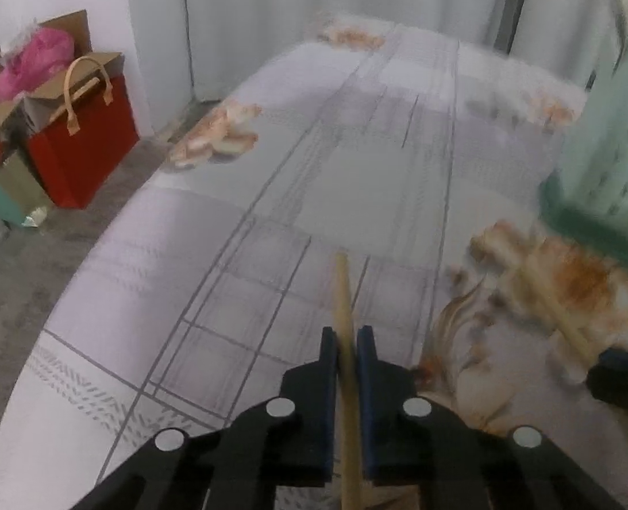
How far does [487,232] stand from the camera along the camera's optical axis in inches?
6.91

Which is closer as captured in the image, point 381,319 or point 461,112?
point 381,319

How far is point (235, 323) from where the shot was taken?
0.14 metres

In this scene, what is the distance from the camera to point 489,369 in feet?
0.42

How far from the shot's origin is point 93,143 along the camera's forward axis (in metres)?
0.77

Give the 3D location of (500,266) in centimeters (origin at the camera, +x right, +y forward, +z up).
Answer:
(9.4, 16.1, -0.6)

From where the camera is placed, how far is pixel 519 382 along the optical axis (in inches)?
4.86

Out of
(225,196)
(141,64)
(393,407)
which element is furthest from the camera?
(141,64)

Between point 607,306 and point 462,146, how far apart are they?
147 mm

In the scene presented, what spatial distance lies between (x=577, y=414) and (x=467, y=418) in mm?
58

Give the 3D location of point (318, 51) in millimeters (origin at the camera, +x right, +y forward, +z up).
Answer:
(1, 325, 210)

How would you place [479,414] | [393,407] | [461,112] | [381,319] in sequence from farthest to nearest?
[461,112]
[381,319]
[479,414]
[393,407]

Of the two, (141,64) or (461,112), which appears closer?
(461,112)

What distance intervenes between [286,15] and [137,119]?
53.1 centimetres

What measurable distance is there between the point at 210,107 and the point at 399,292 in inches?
44.99

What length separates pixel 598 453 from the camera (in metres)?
0.10

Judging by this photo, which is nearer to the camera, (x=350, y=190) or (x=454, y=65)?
(x=350, y=190)

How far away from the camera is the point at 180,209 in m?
0.17

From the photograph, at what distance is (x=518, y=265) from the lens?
0.16 metres

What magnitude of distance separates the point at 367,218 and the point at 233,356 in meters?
0.09

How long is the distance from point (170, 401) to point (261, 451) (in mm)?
65

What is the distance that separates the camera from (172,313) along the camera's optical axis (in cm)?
13.5

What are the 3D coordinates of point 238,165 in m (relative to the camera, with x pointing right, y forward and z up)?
(-0.044, 0.195, 0.051)
